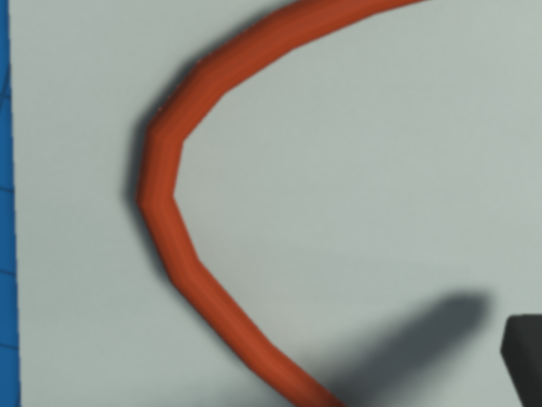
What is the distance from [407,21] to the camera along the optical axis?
110 mm

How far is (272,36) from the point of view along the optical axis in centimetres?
10.4

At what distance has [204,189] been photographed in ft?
0.40

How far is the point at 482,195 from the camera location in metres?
0.12

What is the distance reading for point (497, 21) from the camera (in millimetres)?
111

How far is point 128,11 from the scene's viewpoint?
107 mm

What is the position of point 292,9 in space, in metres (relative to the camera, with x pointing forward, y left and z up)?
(0.104, -0.003, 0.023)

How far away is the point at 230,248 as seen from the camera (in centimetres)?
12.7

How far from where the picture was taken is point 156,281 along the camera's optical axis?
12.9 centimetres

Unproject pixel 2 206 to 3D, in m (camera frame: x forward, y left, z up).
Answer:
(0.121, 0.038, 0.000)

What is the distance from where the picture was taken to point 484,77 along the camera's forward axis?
115mm

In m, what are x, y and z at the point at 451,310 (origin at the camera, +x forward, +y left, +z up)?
(0.136, -0.028, -0.017)
